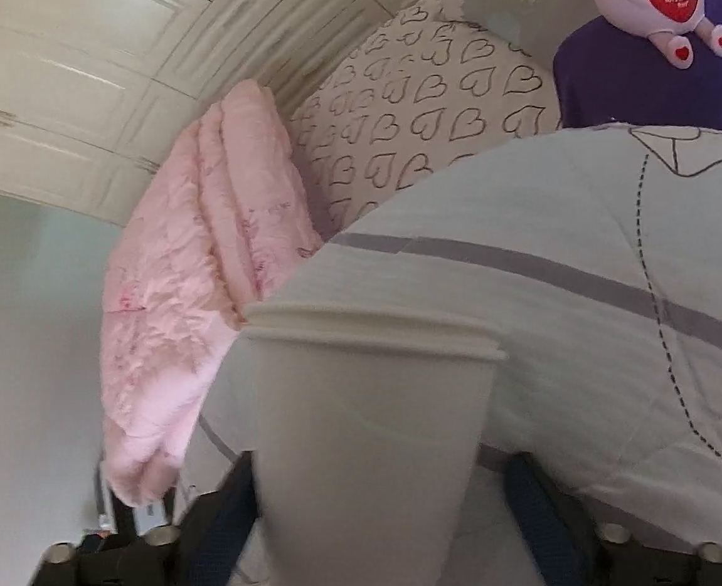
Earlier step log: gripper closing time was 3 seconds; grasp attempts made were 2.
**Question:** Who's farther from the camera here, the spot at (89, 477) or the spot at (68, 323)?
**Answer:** spot at (68, 323)

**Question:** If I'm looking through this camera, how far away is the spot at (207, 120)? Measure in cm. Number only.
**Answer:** 108.2

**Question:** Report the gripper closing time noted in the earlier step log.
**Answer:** 3 seconds

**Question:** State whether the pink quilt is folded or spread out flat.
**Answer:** The pink quilt is folded.

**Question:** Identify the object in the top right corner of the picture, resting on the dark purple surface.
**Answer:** It is part of a pink plush toy with red hearts on it.

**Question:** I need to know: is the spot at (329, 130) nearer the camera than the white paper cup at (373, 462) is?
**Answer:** No

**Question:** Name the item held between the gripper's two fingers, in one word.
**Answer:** Cup

